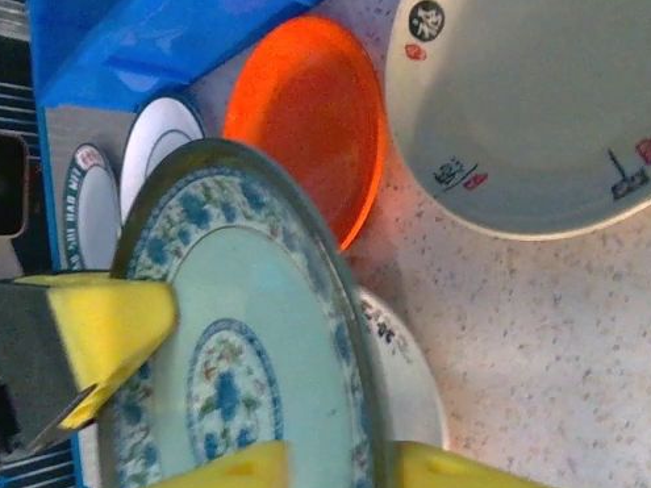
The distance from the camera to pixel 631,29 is 0.191 m.
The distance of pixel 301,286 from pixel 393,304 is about 0.164 m.
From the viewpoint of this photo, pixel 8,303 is 0.170 m away.
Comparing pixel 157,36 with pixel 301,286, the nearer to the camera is pixel 301,286.
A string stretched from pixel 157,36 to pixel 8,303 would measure 0.223 m.
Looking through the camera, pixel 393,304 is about 0.277 m away.
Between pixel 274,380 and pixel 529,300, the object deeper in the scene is pixel 529,300.
